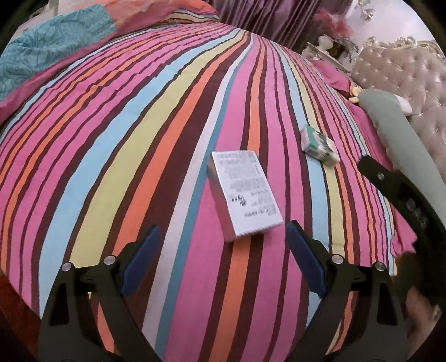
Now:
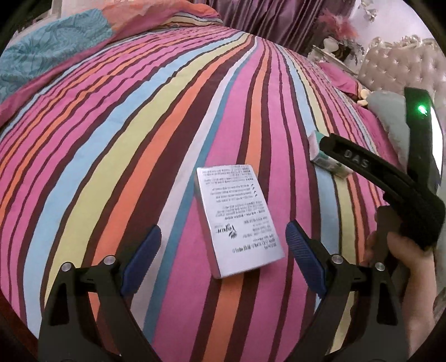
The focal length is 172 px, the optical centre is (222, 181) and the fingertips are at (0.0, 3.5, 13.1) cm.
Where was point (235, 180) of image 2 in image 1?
[242, 162]
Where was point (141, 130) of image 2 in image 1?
[157, 120]
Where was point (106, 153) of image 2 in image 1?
[126, 140]
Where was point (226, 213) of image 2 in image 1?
[237, 187]
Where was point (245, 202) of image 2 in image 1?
[251, 179]
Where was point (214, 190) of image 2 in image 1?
[227, 169]
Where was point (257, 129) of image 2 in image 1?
[256, 123]
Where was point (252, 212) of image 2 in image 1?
[256, 186]
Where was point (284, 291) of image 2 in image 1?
[284, 256]
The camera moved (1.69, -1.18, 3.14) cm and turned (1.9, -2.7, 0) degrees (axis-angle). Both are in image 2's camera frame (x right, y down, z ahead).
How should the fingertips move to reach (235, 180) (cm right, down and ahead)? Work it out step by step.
In image 1: (242, 162)
Lens distortion: small
With the camera's turn undone = (242, 162) rotated by (-1.9, 2.7, 0) degrees = (250, 168)
Parallax in x = 250 - 235 = 15 px
Pixels from centre = 250 - 222 = 28 px
Depth = (focal length * move right - pixels from centre * move ahead) / parallax = (172 * 1.69 - 28 * 3.14) / 15 = (290.68 - 87.92) / 15 = 202.76 / 15 = 13.5 cm
Right of the camera = (x - centre x) * depth / focal length = (235 - 222) * 13.5 / 172 = 1.0 cm
Down from the camera = (y - centre y) * depth / focal length = (180 - 181) * 13.5 / 172 = -0.1 cm
Offset = (right, down, depth) - fingertips = (1.0, -0.1, 13.5) - (0.0, 3.5, 13.1) = (1.0, -3.6, 0.4) cm
Between the fingers? no
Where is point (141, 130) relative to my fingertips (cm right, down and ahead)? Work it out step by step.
In image 1: (157, 120)
Lens distortion: too large to triangulate
Estimated depth ~ 17.1 cm
Right of the camera ~ -9.0 cm
Down from the camera ~ -5.7 cm
Offset = (right, down, depth) - fingertips = (-9.0, -5.7, 17.1) - (0.0, 3.5, 13.1) = (-9.0, -9.2, 4.0) cm
Between the fingers? no
